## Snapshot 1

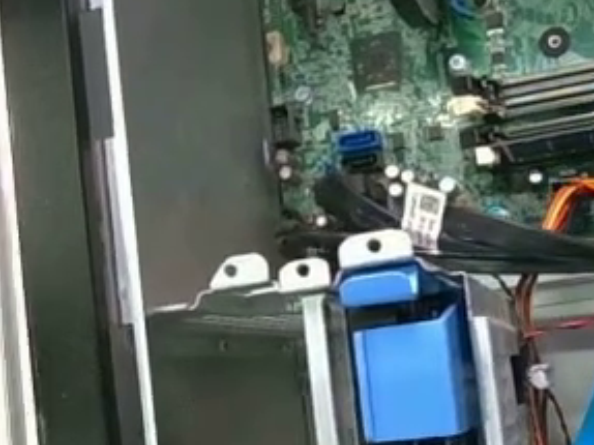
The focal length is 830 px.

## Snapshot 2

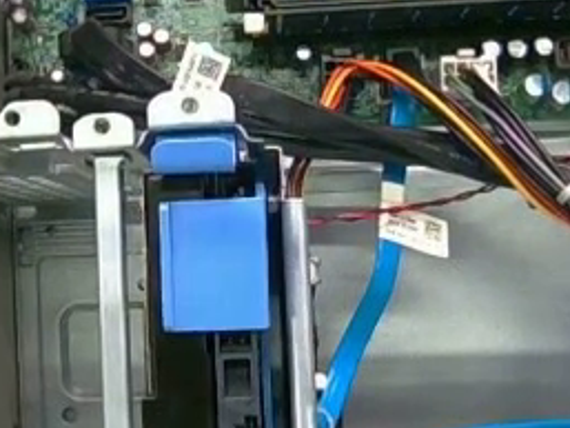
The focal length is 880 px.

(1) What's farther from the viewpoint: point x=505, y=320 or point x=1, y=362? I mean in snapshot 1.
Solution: point x=1, y=362
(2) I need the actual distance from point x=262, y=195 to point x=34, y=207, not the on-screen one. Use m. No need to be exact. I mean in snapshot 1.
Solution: 0.13 m
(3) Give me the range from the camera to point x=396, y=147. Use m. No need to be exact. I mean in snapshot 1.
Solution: 0.34 m
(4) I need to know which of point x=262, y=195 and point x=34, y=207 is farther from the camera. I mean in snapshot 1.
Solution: point x=262, y=195
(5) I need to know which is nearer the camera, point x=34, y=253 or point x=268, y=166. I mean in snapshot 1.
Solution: point x=34, y=253
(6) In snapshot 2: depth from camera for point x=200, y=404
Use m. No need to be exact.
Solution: 0.18 m
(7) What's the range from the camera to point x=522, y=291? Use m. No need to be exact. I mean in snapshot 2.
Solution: 0.34 m
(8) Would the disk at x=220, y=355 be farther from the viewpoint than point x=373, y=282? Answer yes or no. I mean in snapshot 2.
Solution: no
